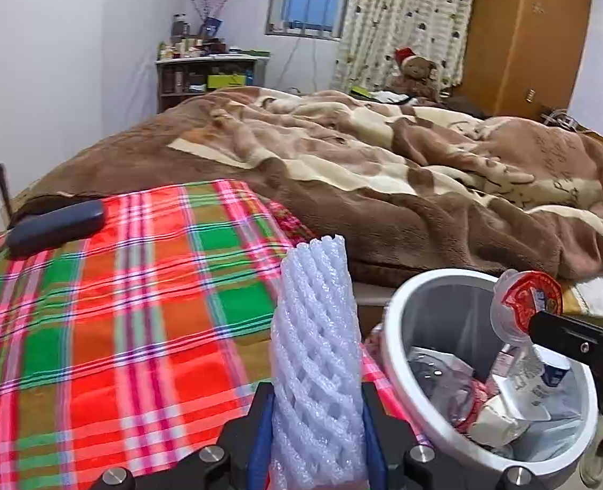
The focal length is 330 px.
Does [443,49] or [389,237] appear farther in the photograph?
[443,49]

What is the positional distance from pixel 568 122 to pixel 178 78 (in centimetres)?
256.8

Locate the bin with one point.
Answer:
[402, 339]

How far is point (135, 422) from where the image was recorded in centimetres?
17.2

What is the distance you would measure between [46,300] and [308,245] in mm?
279

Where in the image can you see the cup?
(525,302)

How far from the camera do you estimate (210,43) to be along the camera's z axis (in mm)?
2046

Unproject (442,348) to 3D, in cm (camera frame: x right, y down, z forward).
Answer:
(18.3, 12.9, 37.9)

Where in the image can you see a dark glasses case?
[56, 227]

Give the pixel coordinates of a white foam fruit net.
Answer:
(315, 366)

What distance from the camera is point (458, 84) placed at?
7.043 feet

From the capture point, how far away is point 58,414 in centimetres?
16.1

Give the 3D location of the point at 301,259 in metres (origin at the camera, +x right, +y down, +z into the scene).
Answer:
(0.000, 0.006, 0.141)

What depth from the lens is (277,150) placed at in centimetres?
77.7

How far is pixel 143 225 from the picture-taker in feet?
1.212

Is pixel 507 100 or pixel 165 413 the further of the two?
pixel 507 100

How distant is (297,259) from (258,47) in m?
2.669

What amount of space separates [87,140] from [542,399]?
1886 millimetres

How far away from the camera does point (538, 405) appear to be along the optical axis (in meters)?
0.216

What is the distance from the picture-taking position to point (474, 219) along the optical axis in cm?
59.0

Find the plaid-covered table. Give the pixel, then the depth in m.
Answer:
[56, 350], 0.206 m

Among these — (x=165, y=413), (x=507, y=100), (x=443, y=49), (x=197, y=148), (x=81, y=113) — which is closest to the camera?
(x=165, y=413)

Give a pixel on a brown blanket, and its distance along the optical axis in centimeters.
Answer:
(402, 174), 80.5 centimeters
